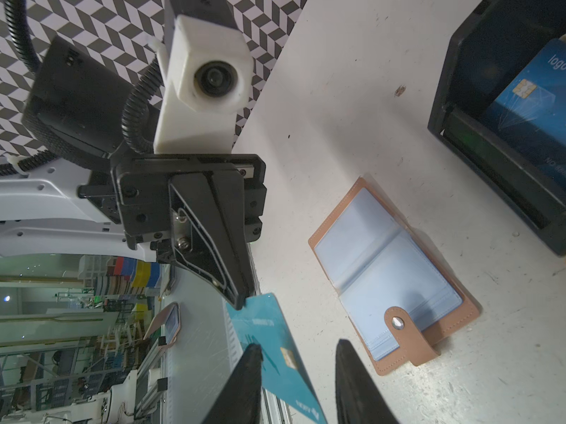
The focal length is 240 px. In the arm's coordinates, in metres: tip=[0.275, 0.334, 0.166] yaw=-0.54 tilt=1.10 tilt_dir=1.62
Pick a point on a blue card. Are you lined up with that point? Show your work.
Blue card: pixel (547, 121)
Spot straight below the gripper: (423, 339)
Offset right in the image ~ 0.102 m
Offset up in the image ~ 0.120 m
Image right, in the arm's axes = (cos(yaw), sin(yaw)) = (cos(-0.54), sin(-0.54)) = (0.858, -0.514)
Image up, in the arm's axes = (-sin(yaw), cos(yaw)) = (0.514, 0.858)
Move = offset right * image right + offset up * image up = 0.102 * (0.858, -0.514) + 0.120 * (0.514, 0.858) = (0.149, 0.051) m
Goal = tip + move = (0.275, 0.334) + (0.149, 0.051) = (0.424, 0.385) m
Distance to move = sqrt(0.149**2 + 0.051**2) = 0.157 m
Lined up (within 0.02 m)? 0.157 >= 0.02, so no
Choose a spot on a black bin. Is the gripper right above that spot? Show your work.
Black bin: pixel (499, 190)
Spot straight below the gripper: (423, 339)
Offset right in the image ~ 0.070 m
Offset up in the image ~ 0.083 m
Image right, in the arm's axes = (cos(yaw), sin(yaw)) = (cos(-0.54), sin(-0.54)) = (0.858, -0.514)
Image up, in the arm's axes = (-sin(yaw), cos(yaw)) = (0.514, 0.858)
Move = offset right * image right + offset up * image up = 0.070 * (0.858, -0.514) + 0.083 * (0.514, 0.858) = (0.103, 0.035) m
Goal = tip + move = (0.275, 0.334) + (0.103, 0.035) = (0.378, 0.369) m
Distance to move = sqrt(0.103**2 + 0.035**2) = 0.109 m
Lined up (within 0.02 m)? 0.109 >= 0.02, so no
